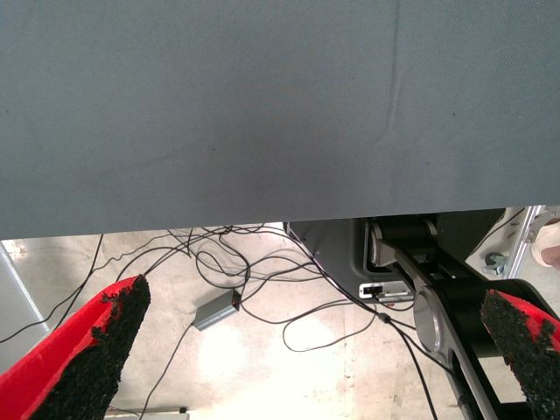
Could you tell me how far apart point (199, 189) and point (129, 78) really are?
8.8 cm

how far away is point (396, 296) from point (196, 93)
98.3 cm

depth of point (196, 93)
22.3 cm

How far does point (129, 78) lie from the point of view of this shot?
21.7 cm

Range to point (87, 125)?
23.1 cm

